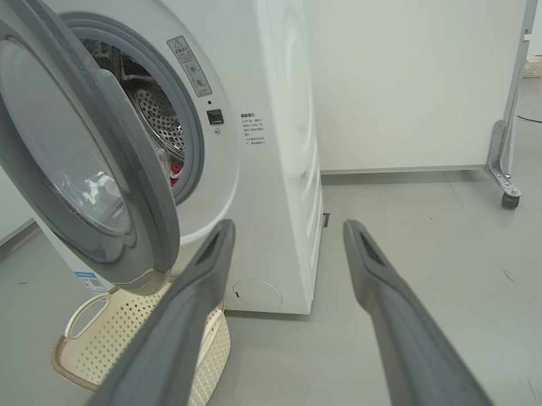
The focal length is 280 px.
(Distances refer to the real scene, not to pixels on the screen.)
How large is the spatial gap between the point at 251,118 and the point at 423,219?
0.691 m

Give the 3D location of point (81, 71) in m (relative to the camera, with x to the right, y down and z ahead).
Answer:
(-0.149, -0.103, 0.224)

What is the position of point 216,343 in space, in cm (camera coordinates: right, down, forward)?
(-9.6, 24.5, 46.7)

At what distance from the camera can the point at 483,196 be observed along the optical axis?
87.5cm

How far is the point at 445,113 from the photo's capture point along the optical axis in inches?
32.71

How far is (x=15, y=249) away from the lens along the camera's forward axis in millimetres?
1090

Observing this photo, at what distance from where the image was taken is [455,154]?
0.892m

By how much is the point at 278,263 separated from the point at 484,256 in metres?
0.544

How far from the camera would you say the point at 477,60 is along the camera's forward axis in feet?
2.427

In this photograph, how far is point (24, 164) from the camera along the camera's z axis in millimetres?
499

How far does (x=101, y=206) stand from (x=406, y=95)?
0.848 metres

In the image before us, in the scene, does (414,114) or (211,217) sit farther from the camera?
(414,114)

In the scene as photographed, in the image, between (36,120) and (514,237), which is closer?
(36,120)

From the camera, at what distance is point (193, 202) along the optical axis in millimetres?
499

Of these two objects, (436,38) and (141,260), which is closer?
(141,260)

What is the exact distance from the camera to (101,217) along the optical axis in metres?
0.503

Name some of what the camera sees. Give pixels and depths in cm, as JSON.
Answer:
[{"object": "steel drum", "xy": [160, 122], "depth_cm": 51.0}]

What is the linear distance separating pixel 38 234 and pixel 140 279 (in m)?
1.141
